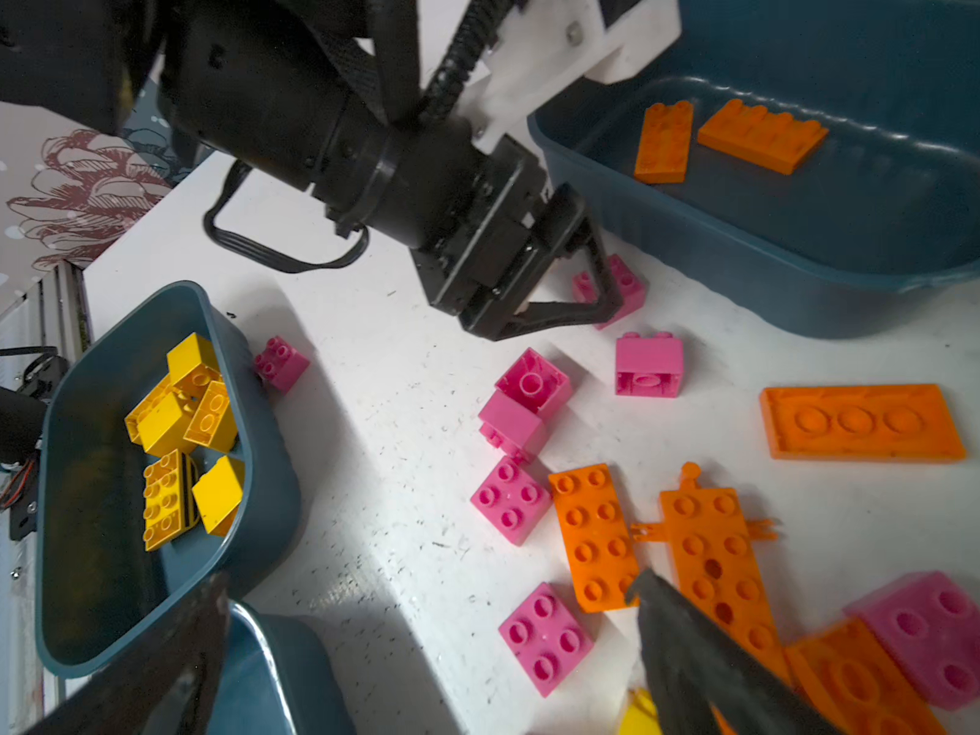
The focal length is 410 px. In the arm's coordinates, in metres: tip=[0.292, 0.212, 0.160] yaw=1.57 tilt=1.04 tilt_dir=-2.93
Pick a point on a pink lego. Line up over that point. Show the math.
Pink lego: pixel (543, 634)
Spot straight below the gripper: (524, 609)
Gap right in the image ≈ 0.008 m
Gap up in the image ≈ -0.010 m
Image right, in the arm's axes = (cos(yaw), sin(yaw)) = (cos(1.57), sin(1.57)) = (0.001, 1.000)
Image up, in the arm's axes = (-sin(yaw), cos(yaw)) = (-1.000, 0.001)
Move = gap right × image right + gap up × image up = 0.008 × (0.001, 1.000) + (-0.010) × (-1.000, 0.001) = (0.010, 0.008) m
Target = tip + move = (0.292, 0.212) + (0.010, 0.008) = (0.302, 0.220) m
Distance to move = √(0.010² + 0.008²) = 0.013 m
Lined up before moving (within 0.02 m)? 0.013 < 0.02, so yes
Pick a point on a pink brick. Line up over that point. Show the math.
Pink brick: pixel (511, 498)
Spot straight below the gripper: (524, 609)
Gap right in the image ≈ -0.001 m
Gap up in the image ≈ 0.048 m
Image right, in the arm's axes = (cos(yaw), sin(yaw)) = (cos(1.57), sin(1.57)) = (0.001, 1.000)
Image up, in the arm's axes = (-sin(yaw), cos(yaw)) = (-1.000, 0.001)
Move = gap right × image right + gap up × image up = -0.001 × (0.001, 1.000) + 0.048 × (-1.000, 0.001) = (-0.048, -0.001) m
Target = tip + move = (0.292, 0.212) + (-0.048, -0.001) = (0.244, 0.211) m
Distance to move = √((-0.048)² + (-0.001)²) = 0.048 m
Lined up before moving (within 0.02 m)? 0.048 ≥ 0.02, so no
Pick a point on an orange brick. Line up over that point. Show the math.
Orange brick: pixel (866, 422)
Spot straight below the gripper: (524, 609)
Gap right in the image ≈ 0.162 m
Gap up in the image ≈ 0.065 m
Image right, in the arm's axes = (cos(yaw), sin(yaw)) = (cos(1.57), sin(1.57)) = (0.001, 1.000)
Image up, in the arm's axes = (-sin(yaw), cos(yaw)) = (-1.000, 0.001)
Move = gap right × image right + gap up × image up = 0.162 × (0.001, 1.000) + 0.065 × (-1.000, 0.001) = (-0.065, 0.162) m
Target = tip + move = (0.292, 0.212) + (-0.065, 0.162) = (0.227, 0.374) m
Distance to move = √((-0.065)² + 0.162²) = 0.175 m
Lined up before moving (within 0.02 m)? 0.175 ≥ 0.02, so no
